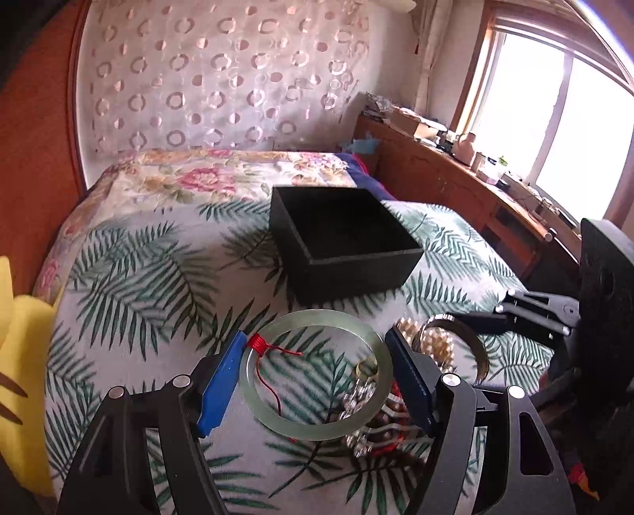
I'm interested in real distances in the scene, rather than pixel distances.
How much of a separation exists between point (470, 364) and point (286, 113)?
82.64 inches

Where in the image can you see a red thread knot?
(259, 343)

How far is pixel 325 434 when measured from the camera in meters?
0.081

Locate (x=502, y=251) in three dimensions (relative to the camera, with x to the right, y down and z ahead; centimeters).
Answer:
(104.0, -10.2, 106.8)

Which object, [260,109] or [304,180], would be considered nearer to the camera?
[304,180]

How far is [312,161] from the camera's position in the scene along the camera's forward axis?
50.76 inches

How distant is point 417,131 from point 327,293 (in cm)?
174.4

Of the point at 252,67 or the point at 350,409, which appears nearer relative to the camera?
the point at 350,409

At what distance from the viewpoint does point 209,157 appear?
1099 mm

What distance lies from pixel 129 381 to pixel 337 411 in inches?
6.45

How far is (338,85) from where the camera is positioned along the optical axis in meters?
1.633

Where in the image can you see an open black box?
(344, 254)

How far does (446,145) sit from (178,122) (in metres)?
2.083

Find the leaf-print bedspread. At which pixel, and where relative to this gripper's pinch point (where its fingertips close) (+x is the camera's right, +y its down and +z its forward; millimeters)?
[138,285], offset (-175, -19, 64)

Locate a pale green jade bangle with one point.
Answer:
[313, 428]

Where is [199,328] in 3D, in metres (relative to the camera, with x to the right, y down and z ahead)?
(-0.097, 0.049, 0.183)

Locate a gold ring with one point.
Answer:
[366, 367]

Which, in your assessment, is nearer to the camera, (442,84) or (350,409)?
(350,409)

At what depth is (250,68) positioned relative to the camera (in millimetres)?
1328

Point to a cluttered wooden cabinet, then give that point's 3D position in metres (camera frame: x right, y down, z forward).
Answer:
(455,166), at (0.854, -0.631, 1.224)

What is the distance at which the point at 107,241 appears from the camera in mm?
221

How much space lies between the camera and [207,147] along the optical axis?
167.3 centimetres

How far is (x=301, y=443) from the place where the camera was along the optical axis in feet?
0.450
